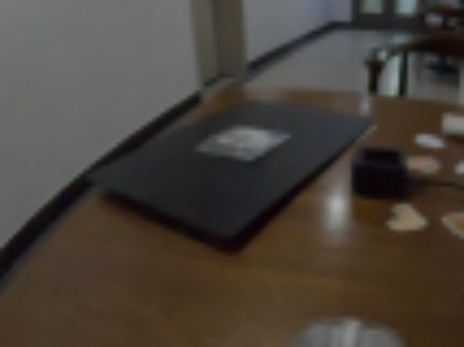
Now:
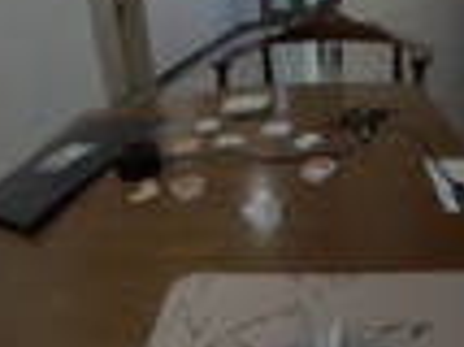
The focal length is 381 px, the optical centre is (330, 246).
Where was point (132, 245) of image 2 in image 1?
[435, 298]
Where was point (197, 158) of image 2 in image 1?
[448, 186]
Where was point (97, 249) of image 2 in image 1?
[381, 296]
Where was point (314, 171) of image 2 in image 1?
out of view
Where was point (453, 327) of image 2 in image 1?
out of view
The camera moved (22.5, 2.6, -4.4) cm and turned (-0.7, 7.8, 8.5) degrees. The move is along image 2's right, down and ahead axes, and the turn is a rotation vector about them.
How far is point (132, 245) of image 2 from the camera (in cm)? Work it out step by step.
In image 1: (435, 298)
Lens distortion: too large to triangulate
Estimated depth: about 31.4 cm
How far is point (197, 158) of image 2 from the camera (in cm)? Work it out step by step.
In image 1: (448, 186)
Lens distortion: too large to triangulate
Estimated depth: about 44.0 cm
